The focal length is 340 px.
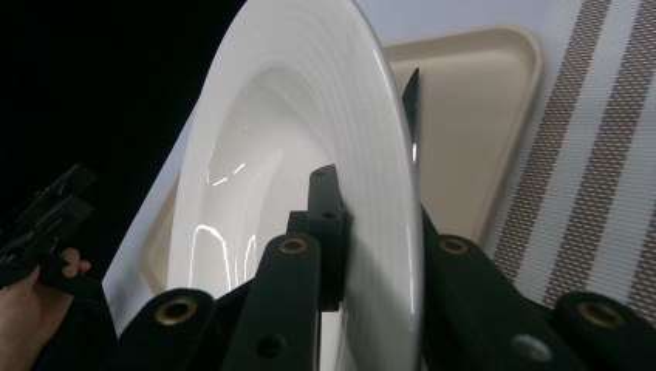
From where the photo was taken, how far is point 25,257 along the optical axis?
0.961 feet

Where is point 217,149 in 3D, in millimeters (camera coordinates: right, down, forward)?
(-65, -21, 197)

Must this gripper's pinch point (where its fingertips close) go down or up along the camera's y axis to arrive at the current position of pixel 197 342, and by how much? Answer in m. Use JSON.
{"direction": "down", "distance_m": 0.018}

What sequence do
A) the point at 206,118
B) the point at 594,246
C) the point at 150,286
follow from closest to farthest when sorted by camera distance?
1. the point at 594,246
2. the point at 206,118
3. the point at 150,286

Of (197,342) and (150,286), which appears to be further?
(150,286)

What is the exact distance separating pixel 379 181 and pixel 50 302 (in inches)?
16.91

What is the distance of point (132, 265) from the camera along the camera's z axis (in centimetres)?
45.6

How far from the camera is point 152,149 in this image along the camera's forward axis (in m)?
0.587

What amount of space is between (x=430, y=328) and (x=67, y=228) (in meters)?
0.355

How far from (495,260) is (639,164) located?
63mm

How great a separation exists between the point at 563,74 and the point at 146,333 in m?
0.191

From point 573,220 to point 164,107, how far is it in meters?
0.621

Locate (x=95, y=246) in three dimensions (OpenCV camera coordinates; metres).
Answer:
(-0.382, 0.101, 0.549)

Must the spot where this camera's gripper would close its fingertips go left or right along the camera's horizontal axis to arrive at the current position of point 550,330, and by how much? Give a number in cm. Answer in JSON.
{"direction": "right", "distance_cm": 2.4}

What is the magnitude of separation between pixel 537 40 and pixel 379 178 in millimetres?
140

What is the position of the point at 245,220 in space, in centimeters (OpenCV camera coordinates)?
(-4.7, 2.0, 19.3)

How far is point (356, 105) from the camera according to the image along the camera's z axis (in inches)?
3.26

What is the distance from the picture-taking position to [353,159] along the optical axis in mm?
84

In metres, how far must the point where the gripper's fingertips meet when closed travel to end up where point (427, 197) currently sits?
0.079

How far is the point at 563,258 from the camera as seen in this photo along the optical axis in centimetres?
13.0

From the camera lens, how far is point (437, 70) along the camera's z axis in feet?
0.682

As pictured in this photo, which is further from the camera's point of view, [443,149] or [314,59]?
[443,149]

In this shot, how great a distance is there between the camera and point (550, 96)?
0.158m

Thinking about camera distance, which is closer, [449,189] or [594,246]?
[594,246]

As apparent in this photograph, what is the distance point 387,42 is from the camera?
260 mm

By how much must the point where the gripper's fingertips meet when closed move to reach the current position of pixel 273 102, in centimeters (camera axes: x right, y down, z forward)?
(-3.6, -4.9, 5.9)

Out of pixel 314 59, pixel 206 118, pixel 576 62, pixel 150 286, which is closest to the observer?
pixel 314 59
